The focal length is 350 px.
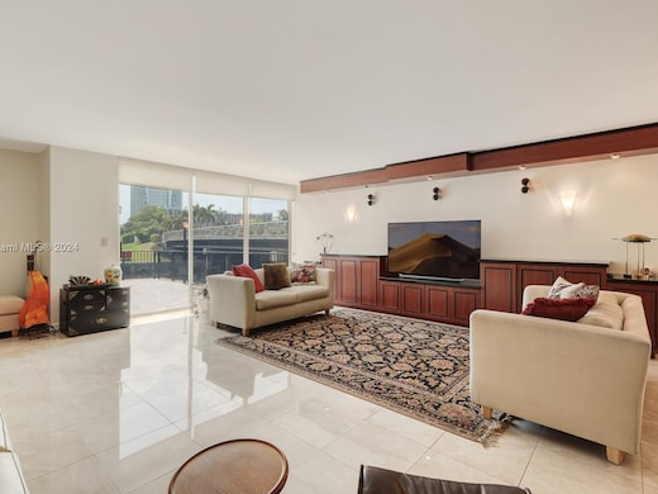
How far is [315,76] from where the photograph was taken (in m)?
2.59

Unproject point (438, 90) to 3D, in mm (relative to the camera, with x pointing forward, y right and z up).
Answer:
(2841, 884, 1270)

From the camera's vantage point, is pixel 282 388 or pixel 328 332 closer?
pixel 282 388

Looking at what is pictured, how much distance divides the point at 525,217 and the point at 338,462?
432 cm

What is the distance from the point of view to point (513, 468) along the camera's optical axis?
6.21 ft

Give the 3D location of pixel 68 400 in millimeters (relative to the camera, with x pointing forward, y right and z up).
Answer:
(2558, -1961, -1157)

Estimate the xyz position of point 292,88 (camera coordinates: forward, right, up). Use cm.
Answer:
(278, -29, 128)

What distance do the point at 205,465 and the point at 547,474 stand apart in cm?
178

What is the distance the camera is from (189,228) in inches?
232

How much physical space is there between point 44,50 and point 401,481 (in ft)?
10.2

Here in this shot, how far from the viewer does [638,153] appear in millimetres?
3949

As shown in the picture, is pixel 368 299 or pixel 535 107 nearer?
pixel 535 107

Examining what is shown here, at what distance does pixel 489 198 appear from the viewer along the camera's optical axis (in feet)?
17.0

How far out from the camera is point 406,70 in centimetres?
250

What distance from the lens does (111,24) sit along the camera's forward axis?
76.6 inches

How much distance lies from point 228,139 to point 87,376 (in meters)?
2.85

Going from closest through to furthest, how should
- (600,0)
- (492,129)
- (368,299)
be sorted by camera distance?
(600,0), (492,129), (368,299)

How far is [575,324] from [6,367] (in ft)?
15.3

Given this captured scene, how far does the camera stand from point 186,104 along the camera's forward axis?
3.08 metres

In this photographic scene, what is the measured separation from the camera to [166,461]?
1.88 metres

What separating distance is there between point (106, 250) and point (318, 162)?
3.36 metres

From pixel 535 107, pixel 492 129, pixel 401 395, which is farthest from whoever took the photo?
pixel 492 129
